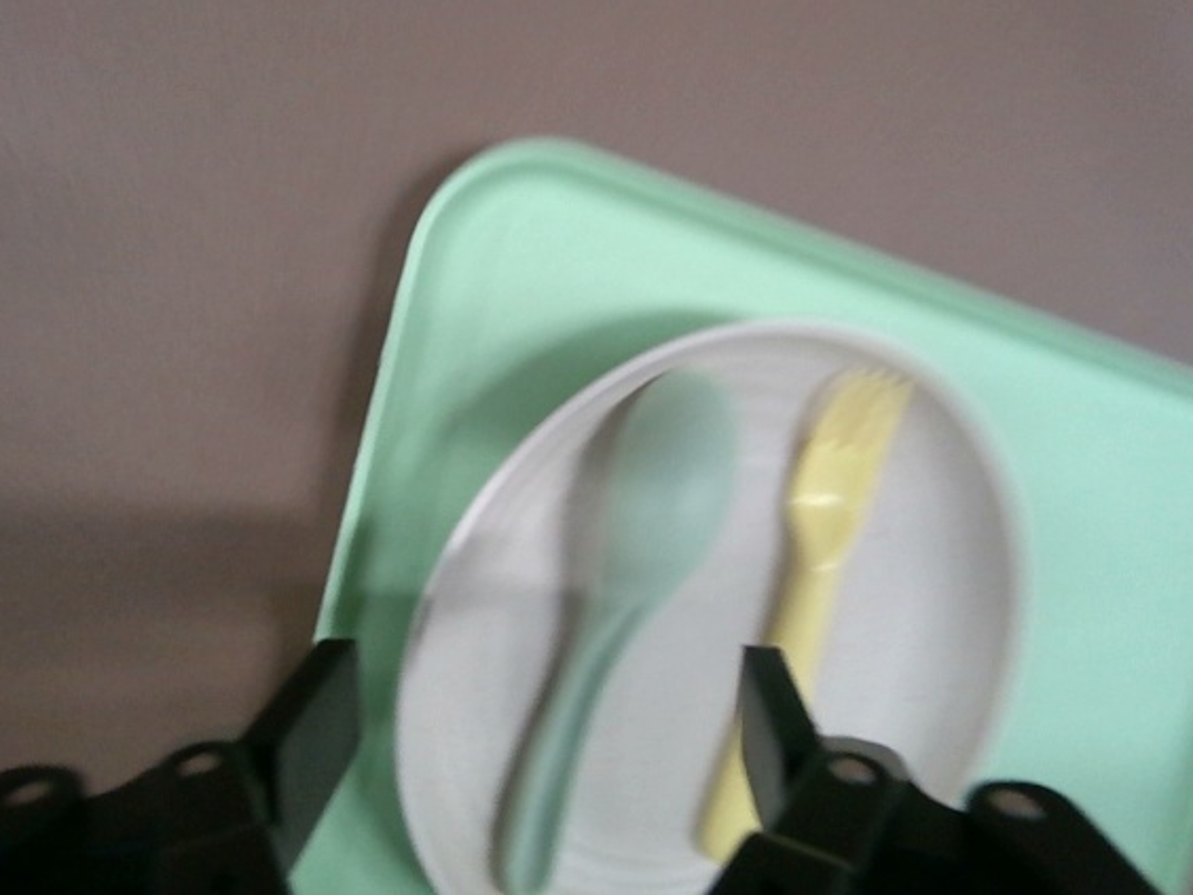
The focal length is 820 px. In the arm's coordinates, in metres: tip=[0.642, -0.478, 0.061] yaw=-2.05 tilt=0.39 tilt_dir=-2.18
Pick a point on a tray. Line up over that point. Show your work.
Tray: at (559, 259)
Spot straight below the gripper: (492, 623)
Gap right in the picture ≈ 0.021 m
Gap up in the picture ≈ 0.091 m
Picture right, in the arm's axes = (cos(yaw), sin(yaw)) = (cos(-2.05), sin(-2.05)) = (-0.461, -0.887)
Picture up, in the arm's axes = (-sin(yaw), cos(yaw)) = (0.887, -0.461)
Move = gap right × picture right + gap up × picture up = 0.021 × (-0.461, -0.887) + 0.091 × (0.887, -0.461) = (0.071, -0.061) m
New position = tip + move = (0.642, -0.478) + (0.071, -0.061) = (0.713, -0.539) m
Length of the move = √(0.071² + (-0.061)²) = 0.094 m
Already lined up (within 0.02 m)? 0.094 ≥ 0.02, so no
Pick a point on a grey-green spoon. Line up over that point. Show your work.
Grey-green spoon: at (671, 462)
Spot straight below the gripper: (492, 623)
Gap right in the picture ≈ 0.047 m
Gap up in the picture ≈ 0.038 m
Picture right, in the arm's axes = (cos(yaw), sin(yaw)) = (cos(-2.05), sin(-2.05)) = (-0.461, -0.887)
Picture up, in the arm's axes = (-sin(yaw), cos(yaw)) = (0.887, -0.461)
Move = gap right × picture right + gap up × picture up = 0.047 × (-0.461, -0.887) + 0.038 × (0.887, -0.461) = (0.012, -0.059) m
New position = tip + move = (0.642, -0.478) + (0.012, -0.059) = (0.654, -0.537) m
Length of the move = √(0.012² + (-0.059)²) = 0.060 m
Already lined up (within 0.02 m)? 0.060 ≥ 0.02, so no
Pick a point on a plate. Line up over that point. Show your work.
Plate: at (916, 667)
Spot straight below the gripper: (492, 623)
Gap right in the picture ≈ 0.129 m
Gap up in the picture ≈ -0.034 m
Picture right, in the arm's axes = (cos(yaw), sin(yaw)) = (cos(-2.05), sin(-2.05)) = (-0.461, -0.887)
Picture up, in the arm's axes = (-sin(yaw), cos(yaw)) = (0.887, -0.461)
Move = gap right × picture right + gap up × picture up = 0.129 × (-0.461, -0.887) + (-0.034) × (0.887, -0.461) = (-0.090, -0.099) m
New position = tip + move = (0.642, -0.478) + (-0.090, -0.099) = (0.552, -0.577) m
Length of the move = √((-0.090)² + (-0.099)²) = 0.134 m
Already lined up (within 0.02 m)? 0.134 ≥ 0.02, so no
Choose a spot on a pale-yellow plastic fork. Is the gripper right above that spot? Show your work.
Pale-yellow plastic fork: at (840, 455)
Spot straight below the gripper: (492, 623)
Gap right in the picture ≈ 0.097 m
Gap up in the picture ≈ 0.036 m
Picture right, in the arm's axes = (cos(yaw), sin(yaw)) = (cos(-2.05), sin(-2.05)) = (-0.461, -0.887)
Picture up, in the arm's axes = (-sin(yaw), cos(yaw)) = (0.887, -0.461)
Move = gap right × picture right + gap up × picture up = 0.097 × (-0.461, -0.887) + 0.036 × (0.887, -0.461) = (-0.013, -0.103) m
New position = tip + move = (0.642, -0.478) + (-0.013, -0.103) = (0.629, -0.581) m
Length of the move = √((-0.013)² + (-0.103)²) = 0.104 m
Lined up (within 0.02 m)? 0.104 ≥ 0.02, so no
